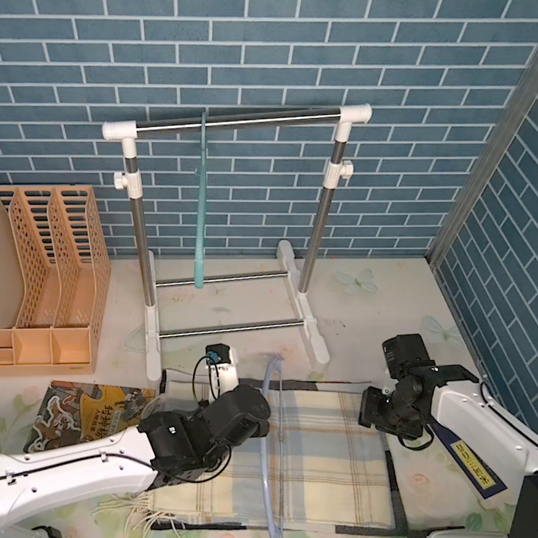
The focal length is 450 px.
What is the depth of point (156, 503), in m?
0.803
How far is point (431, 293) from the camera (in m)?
1.189
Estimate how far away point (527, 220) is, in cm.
92.0
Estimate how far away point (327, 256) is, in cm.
127.6
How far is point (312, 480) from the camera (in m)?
0.837
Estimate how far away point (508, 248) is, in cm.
98.3
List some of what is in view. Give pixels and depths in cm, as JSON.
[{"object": "teal green clothes hanger", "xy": [199, 272], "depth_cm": 74.3}, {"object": "white and steel clothes rack", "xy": [180, 305], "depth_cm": 113.9}]
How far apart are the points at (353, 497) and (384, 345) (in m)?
0.286
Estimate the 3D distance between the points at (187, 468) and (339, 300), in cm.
74.4
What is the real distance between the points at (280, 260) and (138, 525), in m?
0.725
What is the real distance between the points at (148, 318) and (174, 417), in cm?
49.1
